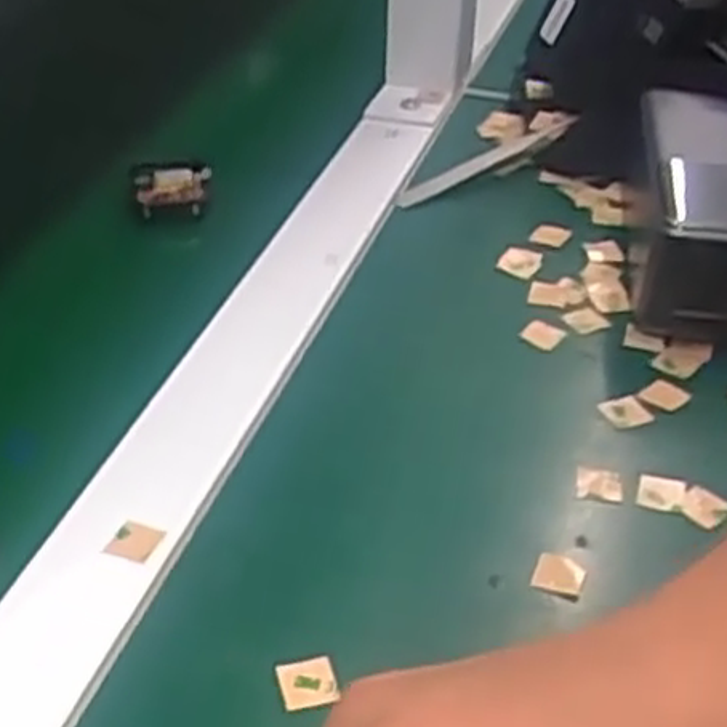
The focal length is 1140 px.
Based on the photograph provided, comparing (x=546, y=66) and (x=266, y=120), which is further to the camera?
(x=266, y=120)

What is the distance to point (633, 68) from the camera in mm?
551

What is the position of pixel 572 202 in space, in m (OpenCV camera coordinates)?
(0.100, -0.076, 0.550)

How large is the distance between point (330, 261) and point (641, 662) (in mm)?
293

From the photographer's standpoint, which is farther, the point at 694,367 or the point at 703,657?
the point at 694,367

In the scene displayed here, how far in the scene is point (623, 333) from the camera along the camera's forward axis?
462mm

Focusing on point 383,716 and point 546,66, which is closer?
point 383,716

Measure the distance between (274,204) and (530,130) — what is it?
1176 mm

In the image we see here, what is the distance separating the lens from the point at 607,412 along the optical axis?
415 millimetres

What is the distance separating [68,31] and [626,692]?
1.133 metres

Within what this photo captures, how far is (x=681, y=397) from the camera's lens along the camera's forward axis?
1.390 ft

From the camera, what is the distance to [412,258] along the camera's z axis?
493 millimetres

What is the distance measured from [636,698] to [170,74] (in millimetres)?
1433

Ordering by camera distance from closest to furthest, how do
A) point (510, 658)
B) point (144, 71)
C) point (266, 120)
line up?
point (510, 658)
point (144, 71)
point (266, 120)

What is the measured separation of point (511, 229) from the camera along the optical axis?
20.42 inches

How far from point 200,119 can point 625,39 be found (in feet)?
3.694

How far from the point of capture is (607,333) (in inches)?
18.00

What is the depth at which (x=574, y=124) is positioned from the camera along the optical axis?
1.886 feet

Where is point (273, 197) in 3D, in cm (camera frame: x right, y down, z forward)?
(-13.6, -24.8, 173.4)

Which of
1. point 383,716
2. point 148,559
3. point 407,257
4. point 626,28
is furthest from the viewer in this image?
point 626,28

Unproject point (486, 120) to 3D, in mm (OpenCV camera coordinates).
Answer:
(65, -128, 613)

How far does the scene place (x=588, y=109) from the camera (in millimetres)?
570

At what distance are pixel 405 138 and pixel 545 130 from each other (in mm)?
72
